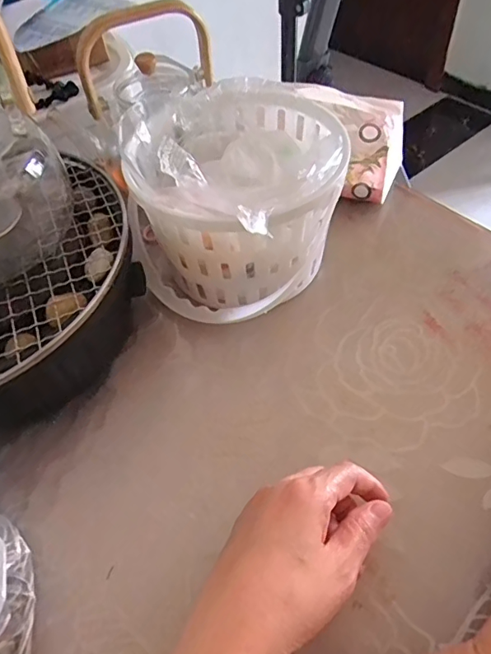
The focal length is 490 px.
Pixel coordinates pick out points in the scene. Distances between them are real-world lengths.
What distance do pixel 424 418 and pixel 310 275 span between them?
15.7cm

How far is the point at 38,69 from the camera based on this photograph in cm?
52.2

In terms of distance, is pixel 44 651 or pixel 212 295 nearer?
pixel 44 651

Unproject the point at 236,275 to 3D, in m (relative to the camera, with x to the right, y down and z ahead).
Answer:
(-0.008, -0.042, 0.396)

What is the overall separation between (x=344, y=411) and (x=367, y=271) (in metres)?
0.157

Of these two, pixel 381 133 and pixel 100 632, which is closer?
pixel 100 632

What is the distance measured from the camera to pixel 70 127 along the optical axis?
1.634 feet

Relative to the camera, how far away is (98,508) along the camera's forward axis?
34.0cm

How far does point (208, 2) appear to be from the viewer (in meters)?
0.916

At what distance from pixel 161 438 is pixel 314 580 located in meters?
0.169

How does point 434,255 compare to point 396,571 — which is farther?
point 434,255

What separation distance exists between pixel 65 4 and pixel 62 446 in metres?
0.476

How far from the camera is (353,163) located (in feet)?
1.596

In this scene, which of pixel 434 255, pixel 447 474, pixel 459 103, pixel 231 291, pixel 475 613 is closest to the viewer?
pixel 475 613

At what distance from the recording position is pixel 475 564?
30.1cm

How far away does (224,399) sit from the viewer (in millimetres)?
386

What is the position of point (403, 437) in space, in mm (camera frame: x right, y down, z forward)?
(115, 80, 355)

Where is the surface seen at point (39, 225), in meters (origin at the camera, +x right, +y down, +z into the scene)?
(-0.160, -0.079, 0.380)

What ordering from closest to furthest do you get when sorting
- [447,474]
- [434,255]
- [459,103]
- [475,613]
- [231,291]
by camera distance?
[475,613] < [447,474] < [231,291] < [434,255] < [459,103]

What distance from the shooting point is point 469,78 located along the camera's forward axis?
1.769 meters

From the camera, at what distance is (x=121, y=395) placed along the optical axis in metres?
0.396

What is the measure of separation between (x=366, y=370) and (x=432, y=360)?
0.054 m

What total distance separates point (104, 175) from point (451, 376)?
0.332 meters
